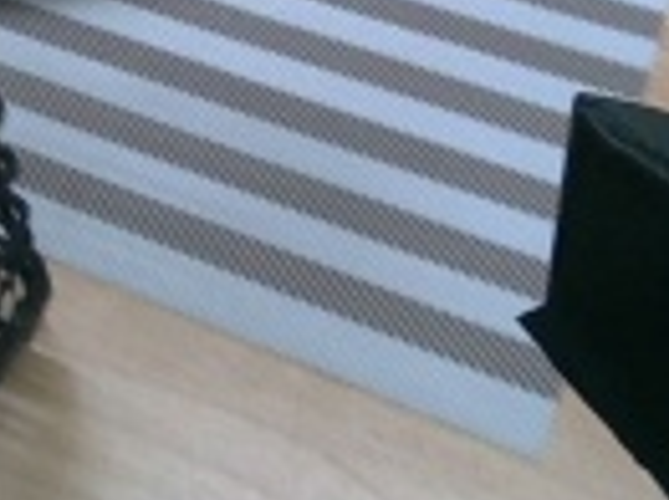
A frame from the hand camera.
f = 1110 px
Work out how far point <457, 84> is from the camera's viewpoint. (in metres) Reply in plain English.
Looking through the camera, point <457, 84> is about 0.306 metres away.
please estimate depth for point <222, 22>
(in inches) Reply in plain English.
Point <222, 22> lies at roughly 12.2 inches from the camera.
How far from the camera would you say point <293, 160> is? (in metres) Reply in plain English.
The depth of point <293, 160> is 0.289 metres.
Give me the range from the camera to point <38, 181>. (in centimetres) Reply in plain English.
From the viewpoint of this photo, point <38, 181> is 28.0 centimetres away.
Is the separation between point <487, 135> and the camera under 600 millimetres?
yes
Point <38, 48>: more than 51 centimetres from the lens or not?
no
